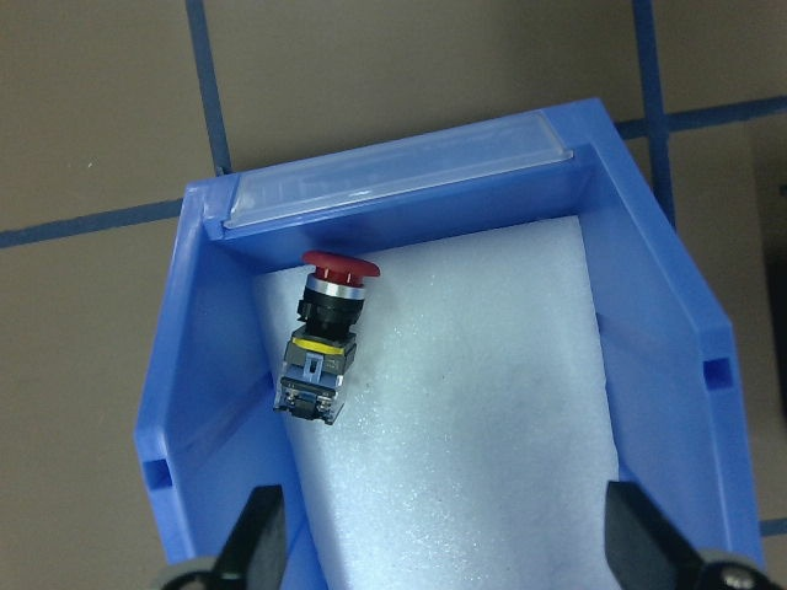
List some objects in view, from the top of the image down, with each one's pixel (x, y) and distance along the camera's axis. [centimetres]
red emergency stop button: [340, 269], 26.2 cm
blue plastic bin: [208, 432], 23.1 cm
white foam sheet: [470, 445], 30.0 cm

